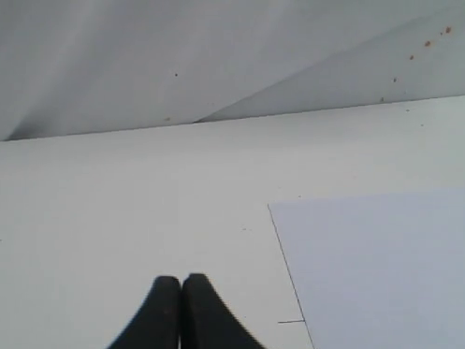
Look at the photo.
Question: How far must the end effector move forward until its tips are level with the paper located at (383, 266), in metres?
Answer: 0.251

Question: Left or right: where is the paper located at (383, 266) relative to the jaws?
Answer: right

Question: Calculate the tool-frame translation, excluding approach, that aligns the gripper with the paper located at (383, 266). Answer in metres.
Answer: 0.174 right, 0.116 down

